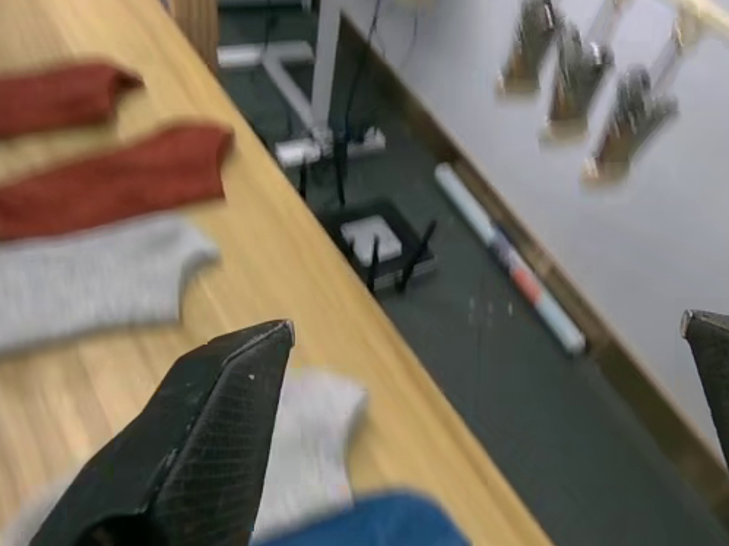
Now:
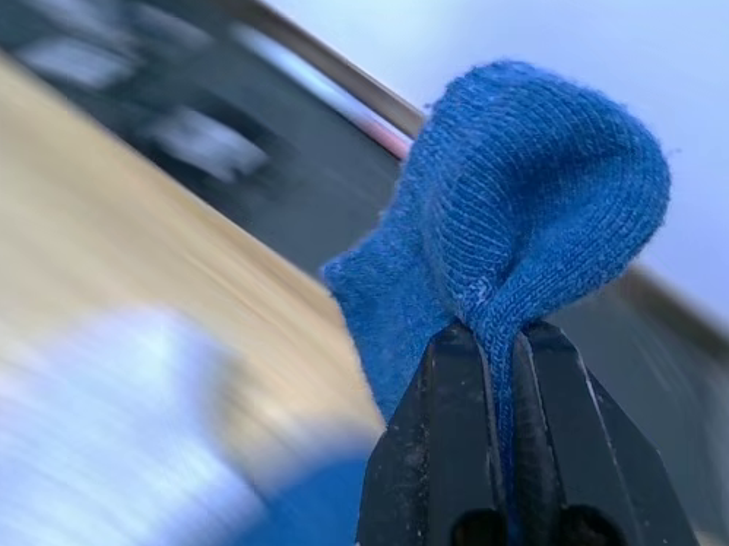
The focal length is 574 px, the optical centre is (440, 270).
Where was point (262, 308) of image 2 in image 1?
[375, 370]
